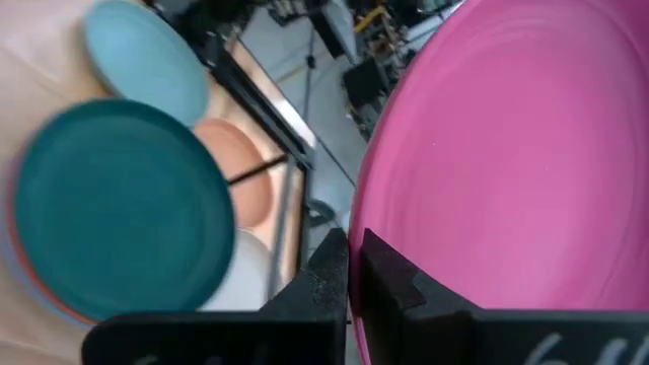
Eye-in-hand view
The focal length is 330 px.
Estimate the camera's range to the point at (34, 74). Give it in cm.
Around 30.8 centimeters.
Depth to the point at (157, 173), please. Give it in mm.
Around 318 millimeters.
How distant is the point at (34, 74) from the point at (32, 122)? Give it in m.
Around 0.060 meters.
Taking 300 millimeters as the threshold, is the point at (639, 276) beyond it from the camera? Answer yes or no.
No.
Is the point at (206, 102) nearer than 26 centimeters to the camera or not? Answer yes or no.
No.
